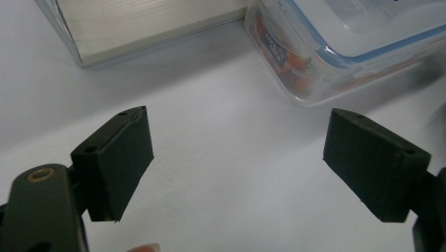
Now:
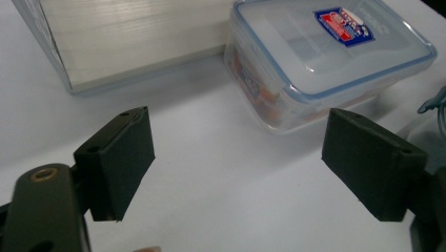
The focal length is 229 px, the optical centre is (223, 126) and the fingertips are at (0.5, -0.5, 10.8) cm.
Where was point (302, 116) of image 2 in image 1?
[337, 84]
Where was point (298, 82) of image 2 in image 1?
[335, 43]
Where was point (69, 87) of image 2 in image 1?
[79, 60]
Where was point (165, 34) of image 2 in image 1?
out of view
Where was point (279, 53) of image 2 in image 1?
[311, 9]
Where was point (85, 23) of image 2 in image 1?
out of view
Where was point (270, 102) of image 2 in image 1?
[299, 69]
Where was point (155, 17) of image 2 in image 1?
out of view
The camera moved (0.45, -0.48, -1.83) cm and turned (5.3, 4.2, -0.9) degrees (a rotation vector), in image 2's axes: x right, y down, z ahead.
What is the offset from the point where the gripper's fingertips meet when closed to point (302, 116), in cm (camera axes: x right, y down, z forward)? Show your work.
Same point in image 1: (337, 84)
Lens distortion: small
With the camera's turn undone = (337, 84) rotated by (-5.3, -4.2, 0.9) degrees = (316, 108)
Shift in x = 316 - 302 = 14 px
Pixels from centre = 316 - 223 = 93 px
Depth = (focal length * move right - pixels from centre * move ahead) / shift = (229 * 0.45 - 93 * (-1.83)) / 14 = (103.05 - (-170.19)) / 14 = 273.24 / 14 = 19.5 cm
Right of the camera = (x - centre x) * depth / focal length = (302 - 223) * 19.5 / 229 = 6.7 cm
Down from the camera = (y - centre y) * depth / focal length = (116 - 126) * 19.5 / 229 = -0.9 cm
From the fingertips = (right, down, depth) - fingertips = (6.7, -0.9, 19.5) - (0.5, -0.5, 10.8) = (6.2, -0.4, 8.7) cm
Would closing now pinch that exact spot? no
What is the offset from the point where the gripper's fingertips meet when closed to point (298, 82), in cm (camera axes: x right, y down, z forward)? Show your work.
Same point in image 1: (335, 43)
Lens distortion: small
With the camera's turn undone = (335, 43) rotated by (-5.3, -4.2, 0.9) degrees = (313, 70)
Shift in x = 313 - 298 = 15 px
Pixels from centre = 313 - 223 = 90 px
Depth = (focal length * move right - pixels from centre * move ahead) / shift = (229 * 0.45 - 90 * (-1.83)) / 15 = (103.05 - (-164.7)) / 15 = 267.75 / 15 = 17.9 cm
Right of the camera = (x - centre x) * depth / focal length = (298 - 223) * 17.9 / 229 = 5.9 cm
Down from the camera = (y - centre y) * depth / focal length = (82 - 126) * 17.9 / 229 = -3.4 cm
From the fingertips = (right, down, depth) - fingertips = (5.9, -3.4, 17.9) - (0.5, -0.5, 10.8) = (5.4, -2.9, 7.1) cm
Would closing now pinch that exact spot? no
